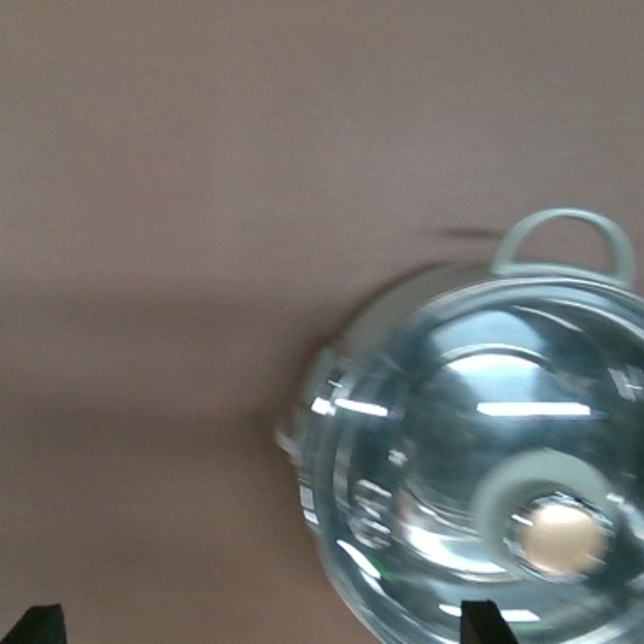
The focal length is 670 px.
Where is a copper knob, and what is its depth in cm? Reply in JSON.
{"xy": [561, 539], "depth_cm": 31.7}
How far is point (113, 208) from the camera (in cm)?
47.5
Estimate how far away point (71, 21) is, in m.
0.45
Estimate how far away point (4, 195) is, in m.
0.48
